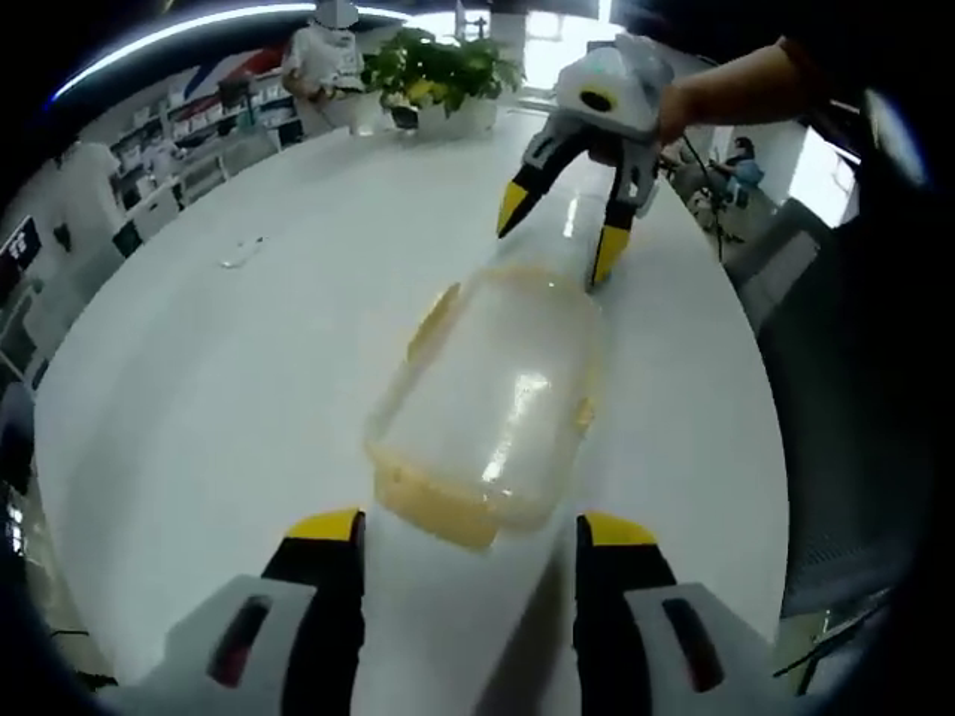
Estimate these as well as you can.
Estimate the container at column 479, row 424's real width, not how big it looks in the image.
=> roughly 11.7 centimeters
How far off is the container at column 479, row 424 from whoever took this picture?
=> roughly 17.3 centimeters
